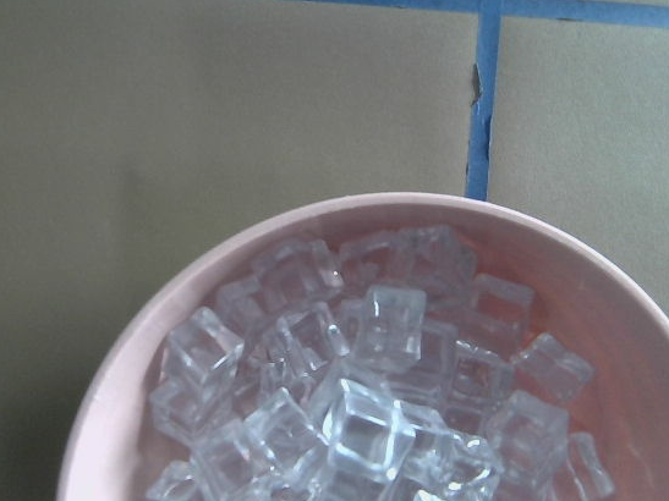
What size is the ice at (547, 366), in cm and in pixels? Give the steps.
Physical size ≈ 2.4 cm
Edges: (525, 349), (577, 391)
Apparent size = sqrt((577 - 525)^2 + (391 - 349)^2) = 67 px
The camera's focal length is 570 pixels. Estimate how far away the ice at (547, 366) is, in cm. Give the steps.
Depth = focal length * physical size / apparent size = 570 * 2.4 / 67 = 20.4 cm
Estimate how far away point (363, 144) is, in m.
0.262
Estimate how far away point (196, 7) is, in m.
0.260
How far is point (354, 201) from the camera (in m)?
0.163
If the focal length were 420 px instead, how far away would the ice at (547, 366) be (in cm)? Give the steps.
Depth = focal length * physical size / apparent size = 420 * 2.4 / 67 = 15.0 cm
